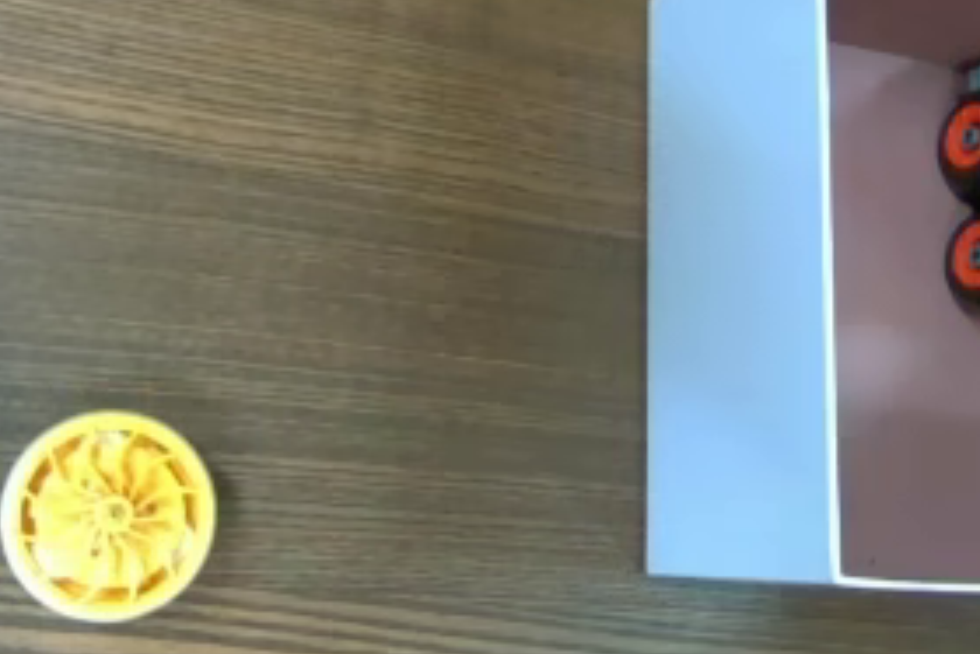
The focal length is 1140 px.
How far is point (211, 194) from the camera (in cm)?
32.3
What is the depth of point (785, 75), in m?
0.293
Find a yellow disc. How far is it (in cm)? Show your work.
Pixel: (106, 494)
Opposite edges: (1, 517), (215, 517)
Size in pixels = 215 − 1 = 214 px
Real size ≈ 5.0 cm
Depth = focal length × real size / size in pixels = 1140 × 5.0 / 214 = 26.6 cm
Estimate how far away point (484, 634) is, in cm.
32.7
